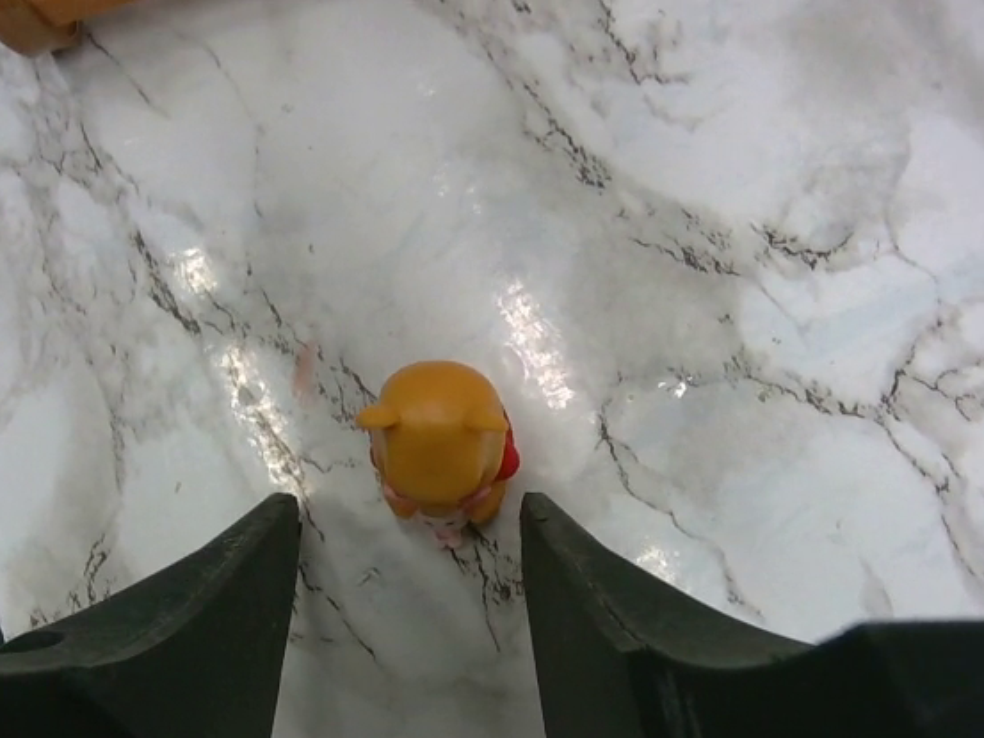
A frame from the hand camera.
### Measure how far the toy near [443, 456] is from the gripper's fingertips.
4.0 cm.

